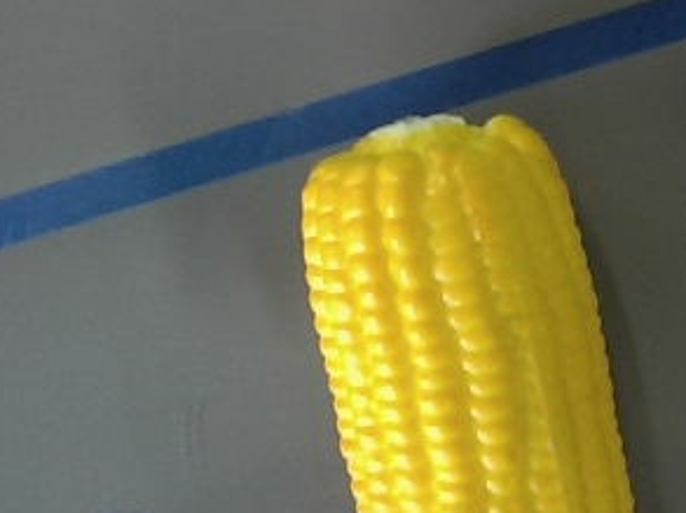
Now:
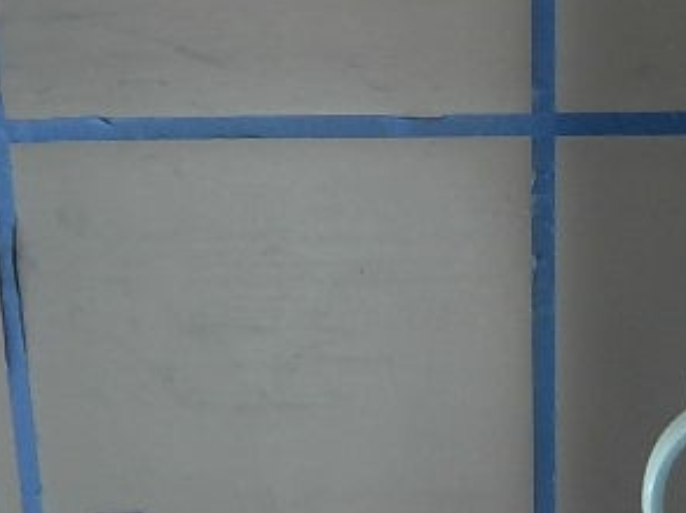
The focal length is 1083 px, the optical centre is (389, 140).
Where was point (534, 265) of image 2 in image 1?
out of view
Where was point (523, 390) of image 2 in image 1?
out of view
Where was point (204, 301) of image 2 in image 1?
out of view
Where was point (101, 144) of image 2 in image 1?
out of view
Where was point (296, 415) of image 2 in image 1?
out of view
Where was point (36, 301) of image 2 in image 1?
out of view
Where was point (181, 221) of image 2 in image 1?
out of view
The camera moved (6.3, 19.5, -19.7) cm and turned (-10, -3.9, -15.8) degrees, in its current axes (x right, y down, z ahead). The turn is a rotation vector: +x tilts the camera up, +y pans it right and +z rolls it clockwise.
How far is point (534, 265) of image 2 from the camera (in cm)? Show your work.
Same point in image 1: out of view, so can't triangulate
Estimated depth ≈ 46.2 cm
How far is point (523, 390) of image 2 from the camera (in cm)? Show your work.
Same point in image 1: out of view, so can't triangulate
Estimated depth ≈ 47.3 cm
